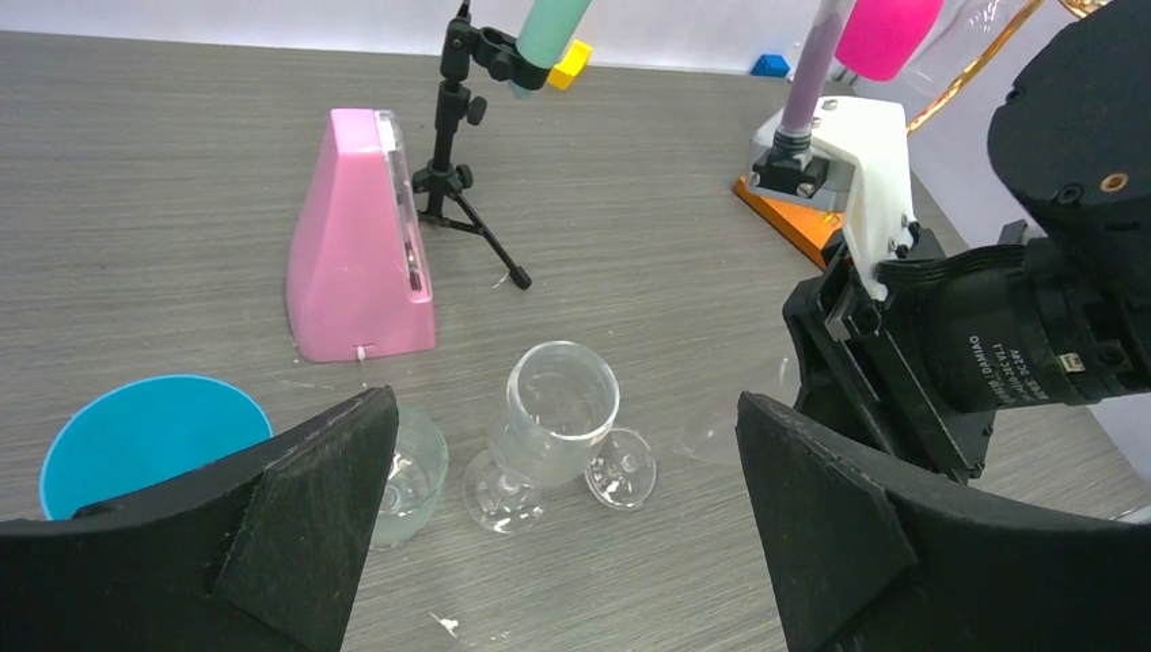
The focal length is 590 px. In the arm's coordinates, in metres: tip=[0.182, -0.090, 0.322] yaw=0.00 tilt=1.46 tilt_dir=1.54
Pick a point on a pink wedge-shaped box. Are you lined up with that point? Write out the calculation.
Pink wedge-shaped box: pixel (361, 313)
Where the gripper would land if it went straight down: (443, 598)
Offset right in the image ≈ -0.088 m
Offset up in the image ≈ 0.178 m
Image right, in the arm's axes = (cos(yaw), sin(yaw)) = (cos(0.00), sin(0.00)) = (1.000, 0.000)
Image up, in the arm's axes = (-sin(yaw), cos(yaw)) = (0.000, 1.000)
Move = offset right × image right + offset up × image up = -0.088 × (1.000, 0.000) + 0.178 × (0.000, 1.000) = (-0.088, 0.178) m
Target = tip + move = (0.182, -0.090) + (-0.088, 0.178) = (0.094, 0.088) m
Length of the move = √((-0.088)² + 0.178²) = 0.199 m
Lined up (within 0.02 m)? 0.199 ≥ 0.02, so no
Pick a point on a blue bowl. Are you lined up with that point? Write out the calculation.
Blue bowl: pixel (166, 424)
Where the gripper would land if it went straight down: (443, 598)
Offset right in the image ≈ -0.155 m
Offset up in the image ≈ 0.051 m
Image right, in the arm's axes = (cos(yaw), sin(yaw)) = (cos(0.00), sin(0.00)) = (1.000, 0.000)
Image up, in the arm's axes = (-sin(yaw), cos(yaw)) = (0.000, 1.000)
Move = offset right × image right + offset up × image up = -0.155 × (1.000, 0.000) + 0.051 × (0.000, 1.000) = (-0.155, 0.051) m
Target = tip + move = (0.182, -0.090) + (-0.155, 0.051) = (0.027, -0.039) m
Length of the move = √((-0.155)² + 0.051²) = 0.163 m
Lined up (within 0.02 m)? 0.163 ≥ 0.02, so no
